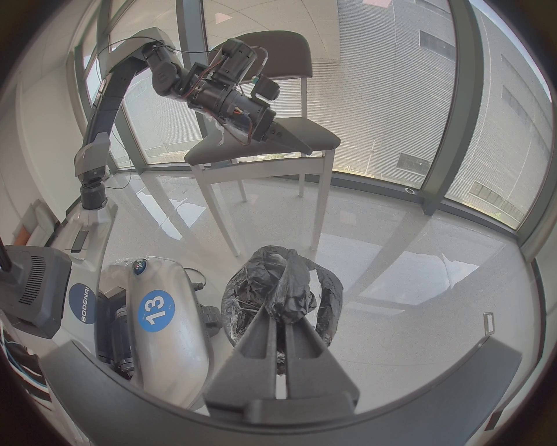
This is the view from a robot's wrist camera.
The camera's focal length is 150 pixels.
Q1. The spot at [247, 227] — depth?
A) 153.6 cm B) 322.2 cm C) 73.2 cm D) 675.9 cm
A1. C) 73.2 cm

Q2. Give the depth of the spot at [354, 206] relative to the camera.
A) 77.4 cm B) 50.6 cm
A2. A) 77.4 cm

Q3. Can you tell me which is farther away, the spot at [279, 141] or the spot at [144, 203]?
A) the spot at [144, 203] B) the spot at [279, 141]
A3. A) the spot at [144, 203]

Q4. Could you estimate how far the spot at [350, 132] is from the camera?
A) 34.6 cm B) 72.6 cm
A4. B) 72.6 cm

